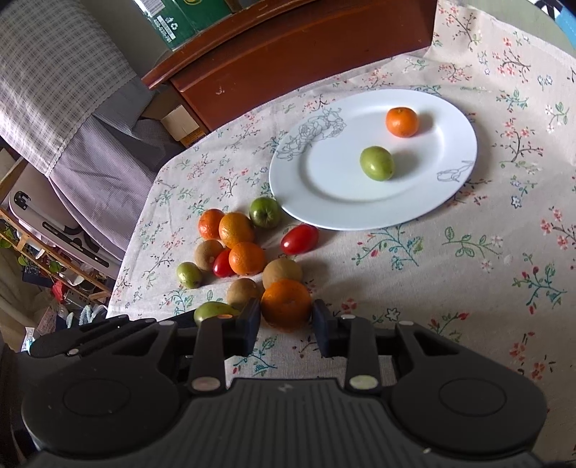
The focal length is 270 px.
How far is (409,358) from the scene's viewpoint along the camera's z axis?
6.6cm

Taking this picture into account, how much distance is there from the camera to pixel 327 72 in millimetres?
342

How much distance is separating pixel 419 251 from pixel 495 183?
0.09 meters

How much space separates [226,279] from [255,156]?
17.0 cm

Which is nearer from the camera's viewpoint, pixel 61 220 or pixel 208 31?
pixel 208 31

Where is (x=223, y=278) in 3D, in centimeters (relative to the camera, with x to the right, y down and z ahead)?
(-5.6, 3.3, 24.0)

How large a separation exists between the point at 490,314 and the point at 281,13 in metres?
0.40

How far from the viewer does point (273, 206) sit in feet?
0.76

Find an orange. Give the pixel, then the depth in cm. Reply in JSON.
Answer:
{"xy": [286, 303], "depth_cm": 13.8}

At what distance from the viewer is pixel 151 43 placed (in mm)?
575

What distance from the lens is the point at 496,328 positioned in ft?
0.38

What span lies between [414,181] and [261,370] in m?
0.19

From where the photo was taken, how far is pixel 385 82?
302mm

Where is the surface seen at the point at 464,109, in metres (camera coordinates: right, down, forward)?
(0.194, -0.143, 0.216)

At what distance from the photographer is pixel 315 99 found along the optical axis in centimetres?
33.0

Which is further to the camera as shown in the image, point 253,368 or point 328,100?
point 328,100

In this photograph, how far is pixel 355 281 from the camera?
18.1 centimetres

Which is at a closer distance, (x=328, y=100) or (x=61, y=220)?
(x=328, y=100)
